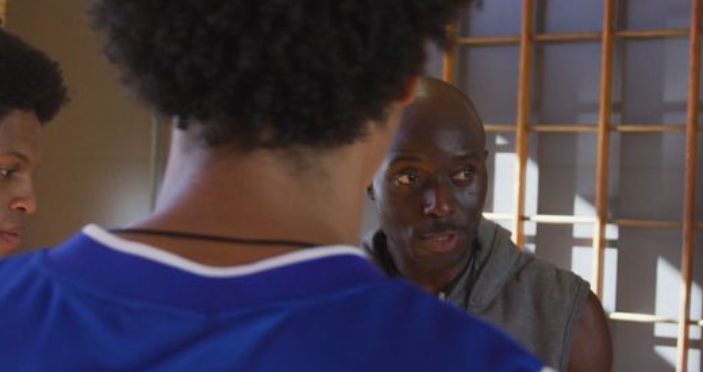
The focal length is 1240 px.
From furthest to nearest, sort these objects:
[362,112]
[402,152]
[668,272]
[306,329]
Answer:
[668,272], [402,152], [362,112], [306,329]

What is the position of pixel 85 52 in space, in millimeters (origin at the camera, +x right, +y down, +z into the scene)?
(-1835, -928, 8909)

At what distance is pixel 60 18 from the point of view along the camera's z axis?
9038 mm

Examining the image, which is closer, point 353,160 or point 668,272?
point 353,160

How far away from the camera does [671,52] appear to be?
666cm

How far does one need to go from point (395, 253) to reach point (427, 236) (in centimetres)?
9

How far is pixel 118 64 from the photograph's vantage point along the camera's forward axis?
96cm

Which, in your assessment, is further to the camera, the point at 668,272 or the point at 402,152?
the point at 668,272

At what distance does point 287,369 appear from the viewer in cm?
76

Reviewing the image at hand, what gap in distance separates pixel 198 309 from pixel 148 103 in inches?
8.3

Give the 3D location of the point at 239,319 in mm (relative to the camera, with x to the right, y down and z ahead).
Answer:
(-69, 84, 789)

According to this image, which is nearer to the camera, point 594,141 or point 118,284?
point 118,284

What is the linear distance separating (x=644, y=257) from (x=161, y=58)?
6.00 meters

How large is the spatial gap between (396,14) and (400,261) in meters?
1.40

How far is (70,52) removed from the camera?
896 centimetres

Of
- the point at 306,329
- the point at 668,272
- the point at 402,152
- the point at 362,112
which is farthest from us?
the point at 668,272

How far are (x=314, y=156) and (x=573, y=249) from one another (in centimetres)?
611

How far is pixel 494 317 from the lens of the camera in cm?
218

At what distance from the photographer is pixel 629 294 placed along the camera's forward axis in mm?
6661

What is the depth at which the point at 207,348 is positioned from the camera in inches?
30.7

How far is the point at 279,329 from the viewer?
2.55ft

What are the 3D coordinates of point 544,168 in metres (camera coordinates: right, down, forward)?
(1.10, -0.10, 7.02)

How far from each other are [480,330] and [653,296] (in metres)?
6.03
